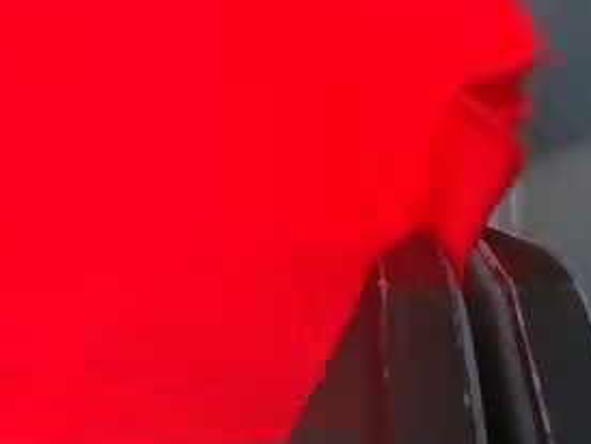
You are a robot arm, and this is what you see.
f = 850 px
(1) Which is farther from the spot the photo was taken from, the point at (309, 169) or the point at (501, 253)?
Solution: the point at (309, 169)
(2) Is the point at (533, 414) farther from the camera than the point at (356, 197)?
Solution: no
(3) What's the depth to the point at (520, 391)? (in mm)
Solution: roughly 64 millimeters
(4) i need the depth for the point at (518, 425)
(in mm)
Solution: roughly 63 millimeters
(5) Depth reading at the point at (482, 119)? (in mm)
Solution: roughly 93 millimeters
